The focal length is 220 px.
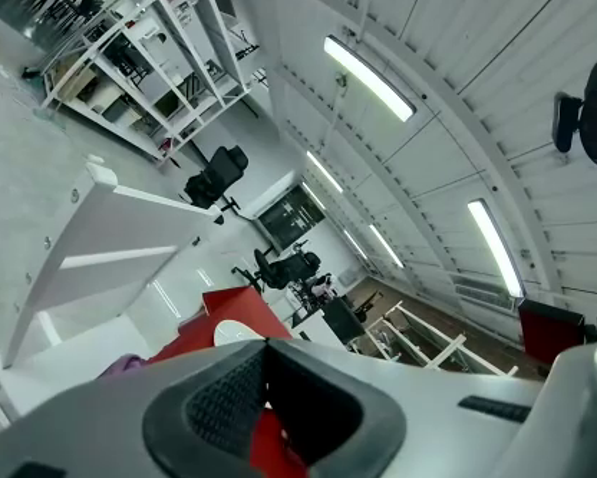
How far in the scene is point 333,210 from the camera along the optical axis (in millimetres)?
4353

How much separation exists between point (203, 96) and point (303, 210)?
264.4 cm

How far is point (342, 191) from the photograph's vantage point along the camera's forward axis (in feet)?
14.164

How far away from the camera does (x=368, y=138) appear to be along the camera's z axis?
3.021 meters

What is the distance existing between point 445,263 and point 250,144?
4130 mm

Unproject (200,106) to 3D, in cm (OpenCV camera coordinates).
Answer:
(-126.2, -179.4, 242.7)

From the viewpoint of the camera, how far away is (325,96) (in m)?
3.045

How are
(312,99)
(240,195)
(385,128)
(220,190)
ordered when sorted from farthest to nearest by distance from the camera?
(240,195)
(312,99)
(385,128)
(220,190)

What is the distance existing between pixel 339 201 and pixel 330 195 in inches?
8.25

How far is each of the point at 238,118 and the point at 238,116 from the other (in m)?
0.034

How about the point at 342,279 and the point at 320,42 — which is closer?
the point at 320,42

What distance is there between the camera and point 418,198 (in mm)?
3033

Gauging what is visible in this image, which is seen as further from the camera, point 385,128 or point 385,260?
point 385,260

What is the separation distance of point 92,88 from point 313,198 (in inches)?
150.27

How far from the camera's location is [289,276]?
8.760 feet

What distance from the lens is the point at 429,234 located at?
3.206 metres

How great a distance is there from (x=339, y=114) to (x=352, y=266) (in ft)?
9.360

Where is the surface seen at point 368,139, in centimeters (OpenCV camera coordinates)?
(106.2, -145.1, 304.6)

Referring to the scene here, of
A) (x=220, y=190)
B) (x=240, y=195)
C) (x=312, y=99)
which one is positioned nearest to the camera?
(x=220, y=190)

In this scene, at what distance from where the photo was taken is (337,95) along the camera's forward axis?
2747mm

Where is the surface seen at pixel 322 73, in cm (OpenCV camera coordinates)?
(41.2, -232.2, 265.2)

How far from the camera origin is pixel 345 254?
4410mm

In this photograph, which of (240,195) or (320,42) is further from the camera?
(240,195)
